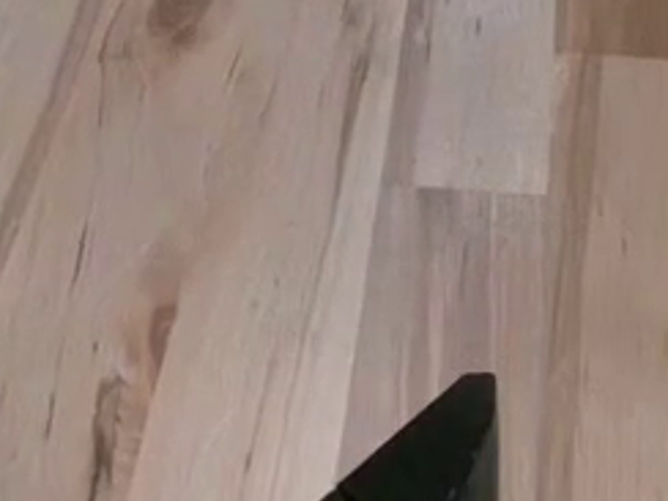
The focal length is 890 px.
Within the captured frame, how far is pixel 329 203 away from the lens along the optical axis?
9.35 inches

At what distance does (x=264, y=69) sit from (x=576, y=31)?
0.092 metres

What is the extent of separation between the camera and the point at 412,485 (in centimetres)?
7.5

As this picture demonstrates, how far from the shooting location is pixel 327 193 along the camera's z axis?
0.784 feet

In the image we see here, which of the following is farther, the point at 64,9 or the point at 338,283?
the point at 64,9

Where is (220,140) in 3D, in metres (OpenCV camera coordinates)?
(-0.029, -0.030, 0.252)

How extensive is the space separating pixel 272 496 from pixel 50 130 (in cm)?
12.1

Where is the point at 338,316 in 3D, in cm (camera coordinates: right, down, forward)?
(0.2, 1.6, 22.1)

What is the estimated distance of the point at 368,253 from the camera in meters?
0.229

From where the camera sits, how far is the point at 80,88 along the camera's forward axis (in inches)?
10.48

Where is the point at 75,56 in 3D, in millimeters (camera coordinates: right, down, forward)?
(-71, -55, 272)

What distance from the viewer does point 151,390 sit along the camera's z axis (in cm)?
21.9

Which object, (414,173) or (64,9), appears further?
(64,9)

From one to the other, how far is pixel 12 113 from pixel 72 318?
6.8cm

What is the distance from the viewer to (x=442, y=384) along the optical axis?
8.23 inches

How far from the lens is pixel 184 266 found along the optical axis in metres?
0.234

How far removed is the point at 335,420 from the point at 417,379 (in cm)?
2.1

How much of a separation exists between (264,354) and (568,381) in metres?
0.073

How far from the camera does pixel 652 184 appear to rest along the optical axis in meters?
0.227
